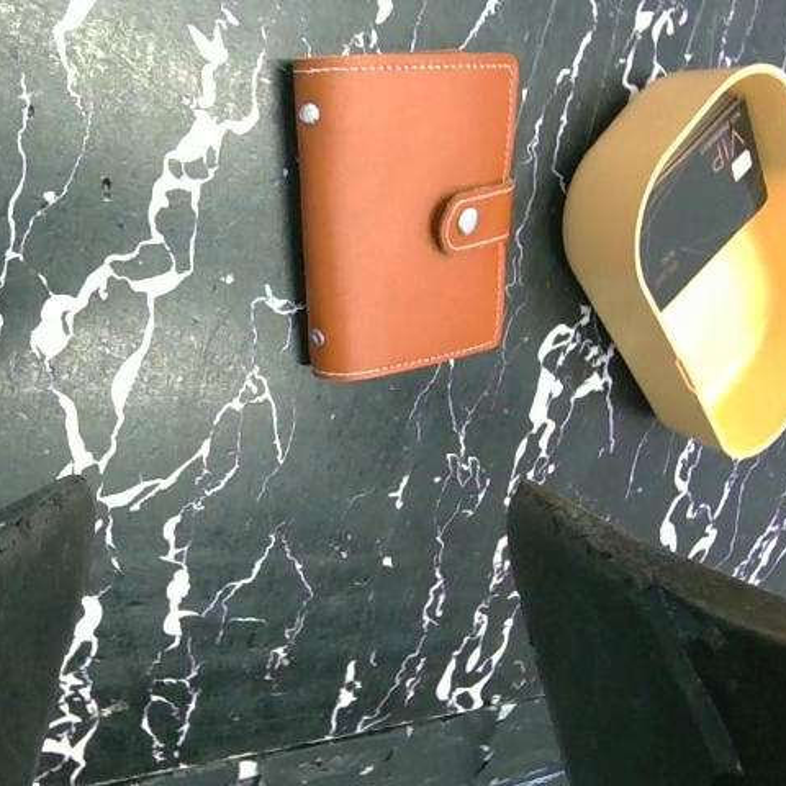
Is the leather @ (406, 143) inside 22cm of the manipulator's finger tips?
yes

teleop check: sideways distance from claw to the dark credit card @ (711, 187)?
right by 17.1cm

Approach-axis distance from fingertips to the dark credit card @ (711, 187), please.
17.5cm

